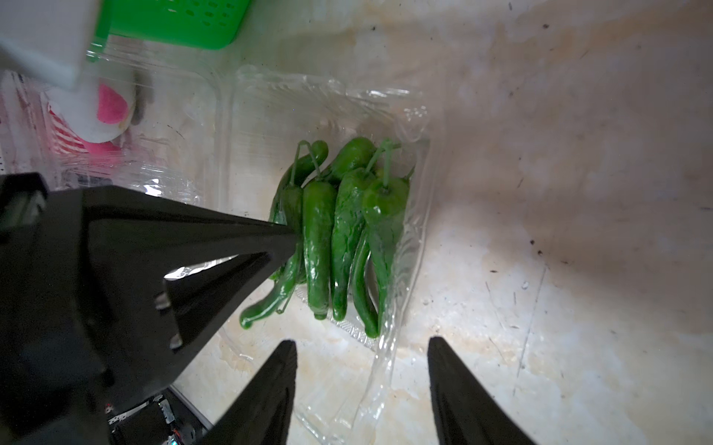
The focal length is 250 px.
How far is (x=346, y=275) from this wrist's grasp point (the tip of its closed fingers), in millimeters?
59

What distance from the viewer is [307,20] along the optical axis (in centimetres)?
17.8

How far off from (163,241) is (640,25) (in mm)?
194

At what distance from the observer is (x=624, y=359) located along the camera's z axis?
110 mm

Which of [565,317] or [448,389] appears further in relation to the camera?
[565,317]

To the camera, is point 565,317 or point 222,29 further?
point 222,29

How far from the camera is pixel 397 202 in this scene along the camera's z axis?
12.8 centimetres

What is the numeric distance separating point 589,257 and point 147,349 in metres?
0.187

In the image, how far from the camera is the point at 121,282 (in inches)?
3.17

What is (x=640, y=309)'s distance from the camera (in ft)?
0.345

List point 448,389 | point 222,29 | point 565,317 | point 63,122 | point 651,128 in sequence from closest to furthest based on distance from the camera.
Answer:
point 448,389, point 651,128, point 565,317, point 222,29, point 63,122

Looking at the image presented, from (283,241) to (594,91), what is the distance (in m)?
0.155

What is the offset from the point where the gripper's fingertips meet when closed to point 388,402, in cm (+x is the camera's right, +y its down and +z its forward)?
(2.2, 7.3, 8.6)

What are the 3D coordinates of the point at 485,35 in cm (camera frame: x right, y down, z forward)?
(6.3, -8.4, 12.2)

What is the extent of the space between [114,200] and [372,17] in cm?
16.0

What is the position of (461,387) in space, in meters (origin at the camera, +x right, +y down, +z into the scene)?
(0.029, 0.044, 0.069)

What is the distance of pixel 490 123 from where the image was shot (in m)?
0.126

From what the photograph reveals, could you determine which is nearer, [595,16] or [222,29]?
[595,16]

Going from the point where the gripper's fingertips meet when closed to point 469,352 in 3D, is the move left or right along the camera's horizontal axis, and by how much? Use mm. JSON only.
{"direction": "right", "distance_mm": 65}

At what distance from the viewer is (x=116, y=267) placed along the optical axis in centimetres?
7.8

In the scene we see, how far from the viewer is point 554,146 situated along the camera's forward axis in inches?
4.48

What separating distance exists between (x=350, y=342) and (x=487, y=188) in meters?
0.143

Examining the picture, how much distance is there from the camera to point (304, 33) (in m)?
0.181

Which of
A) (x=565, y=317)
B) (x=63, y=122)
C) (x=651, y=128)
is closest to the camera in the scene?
(x=651, y=128)

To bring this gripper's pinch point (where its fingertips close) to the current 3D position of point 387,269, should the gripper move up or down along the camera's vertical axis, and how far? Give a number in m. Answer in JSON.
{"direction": "up", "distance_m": 0.025}

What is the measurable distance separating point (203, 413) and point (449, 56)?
19.62 inches

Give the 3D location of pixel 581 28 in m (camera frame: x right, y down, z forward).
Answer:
(0.094, -0.075, 0.104)
